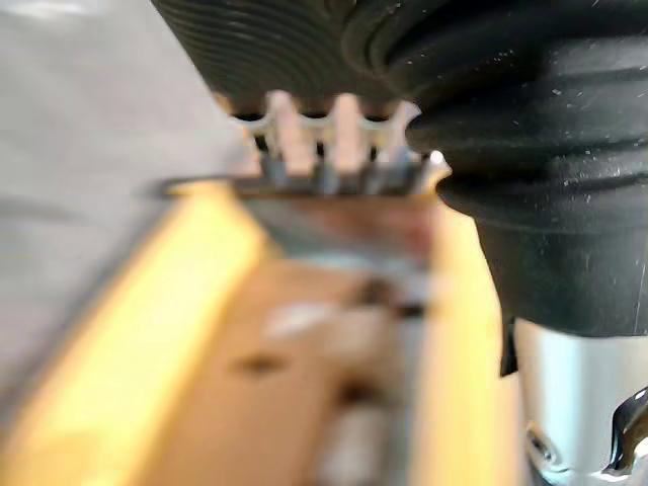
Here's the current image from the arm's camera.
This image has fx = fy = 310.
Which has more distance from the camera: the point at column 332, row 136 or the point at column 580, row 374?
The point at column 332, row 136.
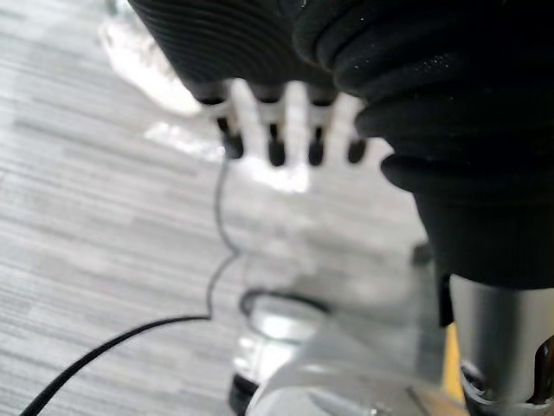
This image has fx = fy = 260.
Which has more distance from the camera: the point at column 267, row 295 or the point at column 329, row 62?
The point at column 267, row 295.
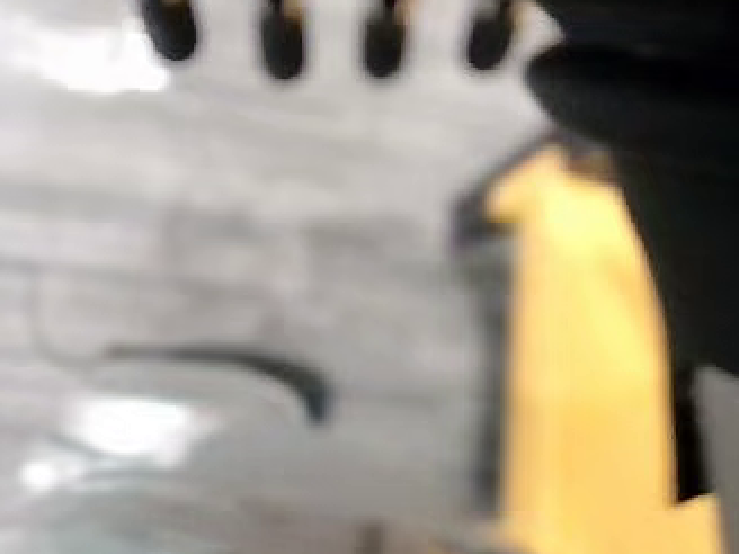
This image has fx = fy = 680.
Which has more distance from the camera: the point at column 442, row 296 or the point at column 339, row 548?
The point at column 442, row 296.
